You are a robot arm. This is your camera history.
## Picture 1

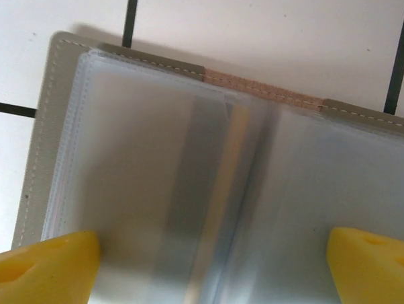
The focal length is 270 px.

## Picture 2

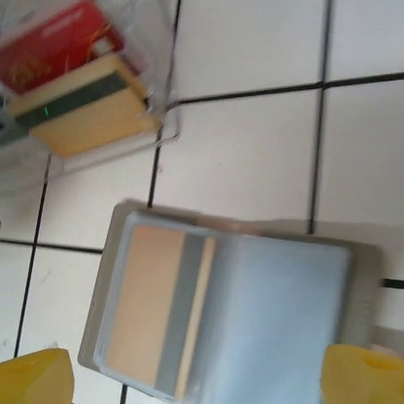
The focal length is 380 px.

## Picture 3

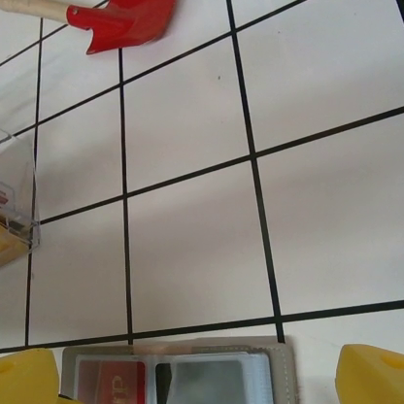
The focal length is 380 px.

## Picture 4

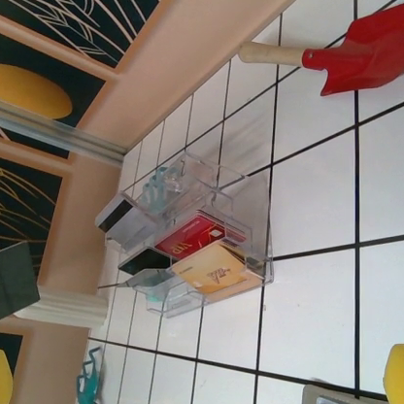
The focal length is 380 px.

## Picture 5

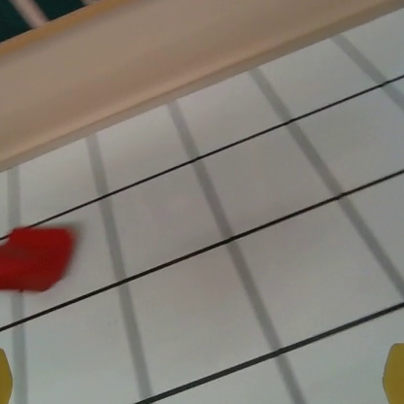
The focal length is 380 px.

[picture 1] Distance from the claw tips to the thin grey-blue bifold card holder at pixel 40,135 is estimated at 3.2 inches.
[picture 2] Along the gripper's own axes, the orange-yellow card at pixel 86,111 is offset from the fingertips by 2.5 inches to the left, 1.2 inches up and 6.8 inches forward.
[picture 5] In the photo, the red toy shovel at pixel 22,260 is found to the left of the gripper.
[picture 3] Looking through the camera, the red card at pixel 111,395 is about 9.3 inches away.
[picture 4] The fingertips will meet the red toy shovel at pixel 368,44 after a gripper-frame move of 5.6 inches to the right, 2.6 inches up and 10.8 inches forward.
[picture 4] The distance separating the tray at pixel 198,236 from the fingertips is 10.5 inches.
